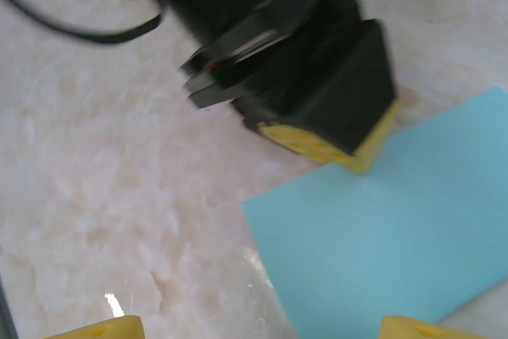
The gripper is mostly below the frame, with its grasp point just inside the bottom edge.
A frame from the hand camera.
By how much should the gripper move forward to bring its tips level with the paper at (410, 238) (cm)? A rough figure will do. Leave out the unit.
9
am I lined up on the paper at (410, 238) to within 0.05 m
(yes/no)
No
